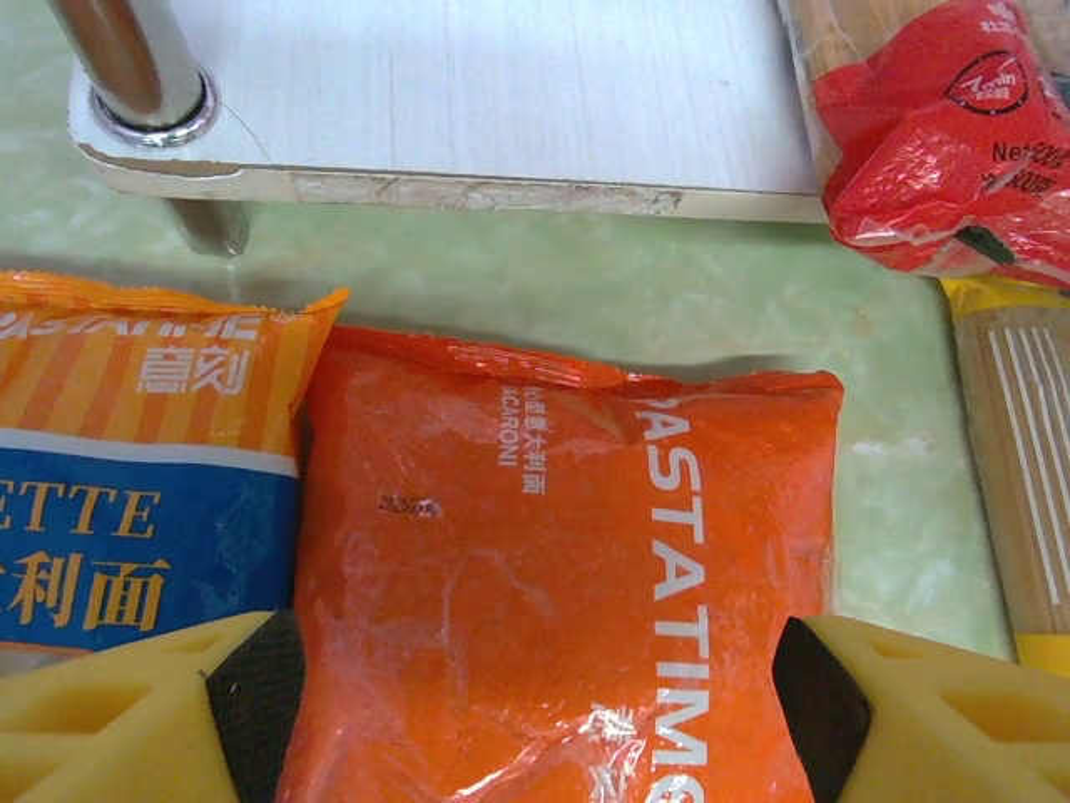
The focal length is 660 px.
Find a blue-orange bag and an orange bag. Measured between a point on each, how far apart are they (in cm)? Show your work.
Blue-orange bag: at (132, 485), depth ≈ 15.8 cm
Orange bag: at (550, 554), depth ≈ 17.1 cm
Difference in the image plane ≈ 10.3 cm
Depth difference = 17.1 − 15.8 = 1.3 cm
Total distance = √(difference in the image plane² + depth difference²) = √(10.3² + 1.3²) = 10.4 cm
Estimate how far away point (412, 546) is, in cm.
17.1
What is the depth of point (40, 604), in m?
0.15
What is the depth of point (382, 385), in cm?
19.5
